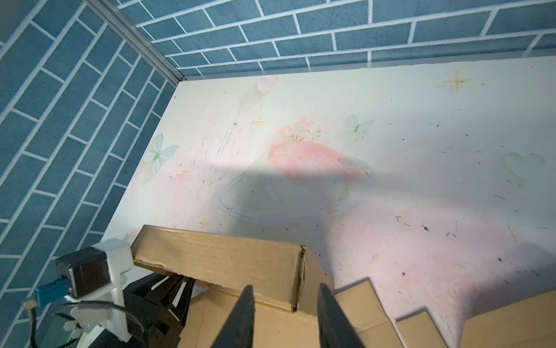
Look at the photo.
Work out how far the spot at pixel column 62, row 181 is from the camera's viewpoint.
A: 98.7 cm
B: 44.5 cm
C: 66.3 cm
Answer: B: 44.5 cm
the depth at the spot at pixel column 401, row 134?
A: 29.6 cm
B: 14.6 cm
Answer: A: 29.6 cm
For the spot at pixel column 113, row 157 and the spot at pixel column 479, row 59, which is farther from the camera?
A: the spot at pixel column 113, row 157
B: the spot at pixel column 479, row 59
Answer: A: the spot at pixel column 113, row 157
How far does the camera sit from the spot at pixel column 168, row 71?
A: 103.7 cm
B: 59.4 cm
C: 34.0 cm
Answer: B: 59.4 cm
dist the spot at pixel column 401, row 134 to the spot at pixel column 154, row 221?
A: 31.5 cm
B: 19.8 cm
C: 50.0 cm
D: 12.5 cm
Answer: C: 50.0 cm
how about the spot at pixel column 237, row 170, is it farther than 20 cm from the camera
A: No
B: Yes
Answer: B: Yes
What depth does the camera see the spot at pixel column 154, row 221 at?
A: 42.8 cm
B: 23.4 cm
Answer: A: 42.8 cm
What's the spatial distance between the spot at pixel column 168, row 71 and the spot at pixel column 113, row 157?
A: 5.5 cm
B: 16.4 cm
C: 9.5 cm
D: 28.3 cm
Answer: D: 28.3 cm
